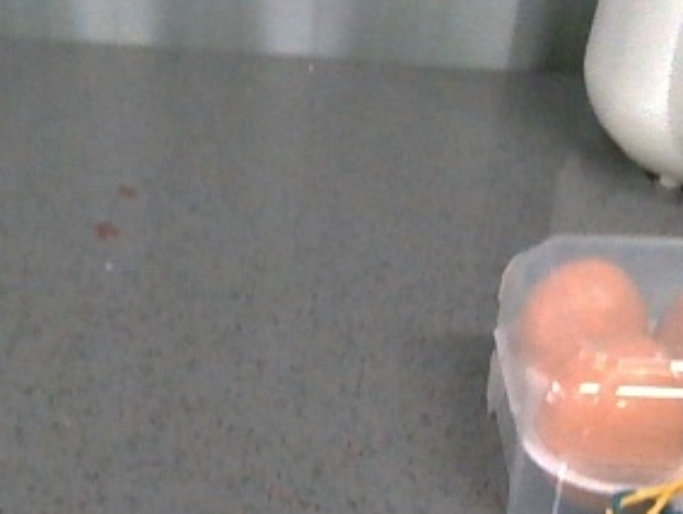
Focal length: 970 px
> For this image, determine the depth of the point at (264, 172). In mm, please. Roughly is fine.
Estimated at 542 mm.
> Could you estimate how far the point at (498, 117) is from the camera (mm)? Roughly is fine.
668 mm or so.
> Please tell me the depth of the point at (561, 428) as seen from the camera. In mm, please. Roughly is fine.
It's 266 mm away.
